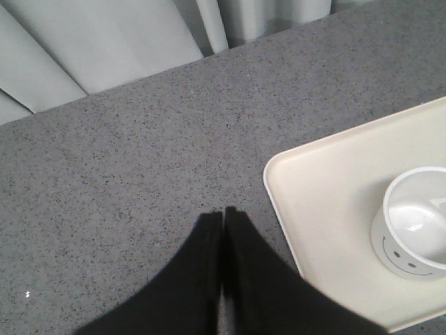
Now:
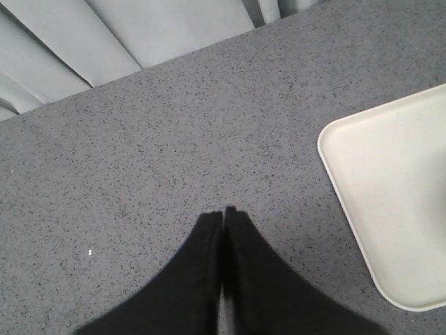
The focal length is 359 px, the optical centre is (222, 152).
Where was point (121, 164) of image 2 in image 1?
[63, 197]
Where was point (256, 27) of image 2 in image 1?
[204, 56]
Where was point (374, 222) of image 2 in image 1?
[316, 254]
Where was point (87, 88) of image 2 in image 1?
[28, 114]
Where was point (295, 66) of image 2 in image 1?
[242, 97]
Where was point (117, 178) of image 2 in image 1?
[58, 212]
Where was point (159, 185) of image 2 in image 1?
[104, 219]
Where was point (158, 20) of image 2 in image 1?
[104, 48]
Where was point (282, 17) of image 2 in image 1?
[230, 47]
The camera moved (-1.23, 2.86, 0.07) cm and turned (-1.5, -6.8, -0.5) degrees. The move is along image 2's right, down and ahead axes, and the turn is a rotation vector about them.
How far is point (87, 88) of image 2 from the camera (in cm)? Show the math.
Same point in image 1: (28, 114)
Lens distortion: small
With the camera's turn undone = (28, 114) rotated by (1.5, 6.8, 0.5) degrees = (80, 105)
Shift in y = 105 - 88 = 17 px
Pixels from centre = 105 - 152 = -47 px
Depth = (focal length × move down - pixels from centre × move ahead) / shift = (359 × 2.86 - (-47) × 0.07) / 17 = (1026.74 - (-3.29)) / 17 = 1030.03 / 17 = 60.6 cm
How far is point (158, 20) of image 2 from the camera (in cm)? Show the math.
Same point in image 1: (104, 48)
Lens distortion: small
With the camera's turn undone = (104, 48) rotated by (1.5, 6.8, 0.5) degrees = (150, 40)
Shift in y = 40 - 20 = 20 px
Pixels from centre = 40 - 152 = -112 px
Depth = (focal length × move down - pixels from centre × move ahead) / shift = (359 × 2.86 - (-112) × 0.07) / 20 = (1026.74 - (-7.84)) / 20 = 1034.58 / 20 = 51.7 cm
